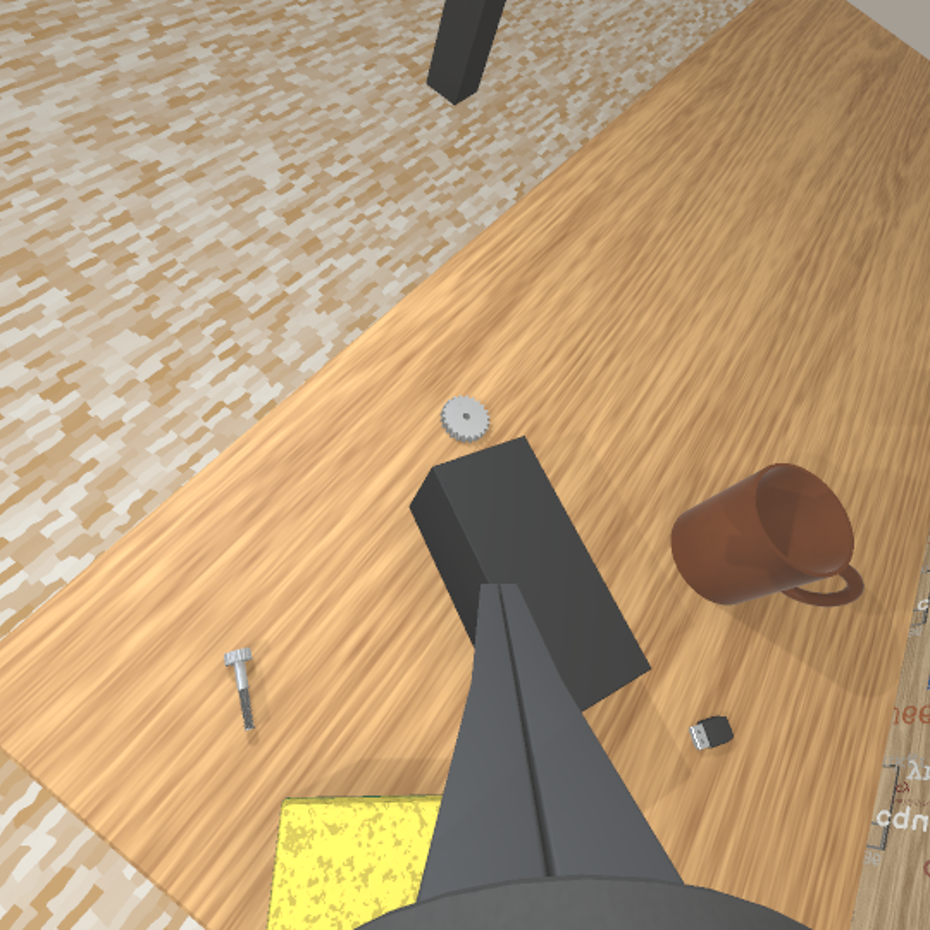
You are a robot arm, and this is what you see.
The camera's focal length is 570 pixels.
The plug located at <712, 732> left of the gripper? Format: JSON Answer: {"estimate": false}
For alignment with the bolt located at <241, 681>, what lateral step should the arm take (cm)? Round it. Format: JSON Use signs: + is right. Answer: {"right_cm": -13}
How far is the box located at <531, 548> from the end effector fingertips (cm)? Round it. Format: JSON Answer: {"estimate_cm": 19}
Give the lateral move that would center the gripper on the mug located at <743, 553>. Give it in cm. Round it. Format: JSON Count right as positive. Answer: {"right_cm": 18}
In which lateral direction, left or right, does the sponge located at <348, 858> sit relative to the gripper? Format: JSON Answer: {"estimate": "left"}
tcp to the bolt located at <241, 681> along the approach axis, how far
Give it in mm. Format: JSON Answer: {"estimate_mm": 130}
